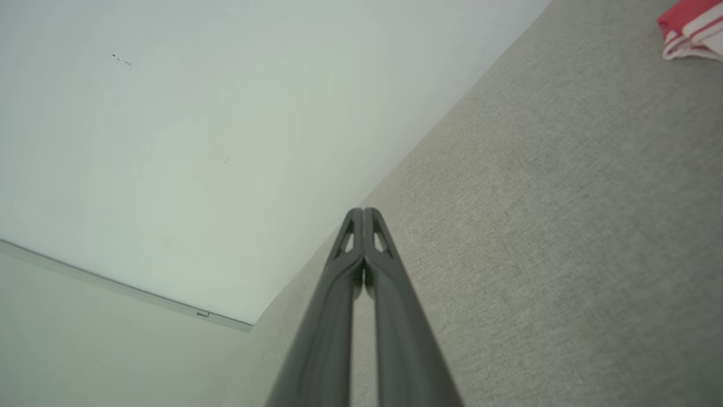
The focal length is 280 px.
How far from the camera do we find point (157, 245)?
0.814 m

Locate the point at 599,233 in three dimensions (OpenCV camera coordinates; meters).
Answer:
(0.136, 0.019, 0.153)

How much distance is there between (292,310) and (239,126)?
400mm

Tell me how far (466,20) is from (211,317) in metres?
1.187

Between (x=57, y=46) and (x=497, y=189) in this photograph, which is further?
(x=57, y=46)

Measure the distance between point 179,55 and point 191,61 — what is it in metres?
0.024

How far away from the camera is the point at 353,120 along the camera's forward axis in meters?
0.584

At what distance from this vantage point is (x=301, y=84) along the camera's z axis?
546mm

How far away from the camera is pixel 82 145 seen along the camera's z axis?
24.43 inches

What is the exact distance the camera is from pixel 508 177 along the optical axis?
0.744 ft

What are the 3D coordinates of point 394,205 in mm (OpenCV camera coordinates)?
(45, 7, 365)

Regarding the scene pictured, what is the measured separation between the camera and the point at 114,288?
901 millimetres

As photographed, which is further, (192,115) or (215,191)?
(215,191)

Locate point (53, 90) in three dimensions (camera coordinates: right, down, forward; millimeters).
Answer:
(-656, -233, 553)

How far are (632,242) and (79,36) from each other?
0.847 meters

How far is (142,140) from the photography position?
24.51 inches

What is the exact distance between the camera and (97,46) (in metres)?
0.512

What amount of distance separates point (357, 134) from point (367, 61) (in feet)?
0.480

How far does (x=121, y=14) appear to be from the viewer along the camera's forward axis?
0.483m

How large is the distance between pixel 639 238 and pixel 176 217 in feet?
2.933

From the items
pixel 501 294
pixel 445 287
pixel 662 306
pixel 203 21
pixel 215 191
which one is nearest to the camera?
pixel 662 306

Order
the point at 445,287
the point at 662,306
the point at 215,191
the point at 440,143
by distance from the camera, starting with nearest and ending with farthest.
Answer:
1. the point at 662,306
2. the point at 445,287
3. the point at 440,143
4. the point at 215,191

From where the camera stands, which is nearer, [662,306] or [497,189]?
[662,306]
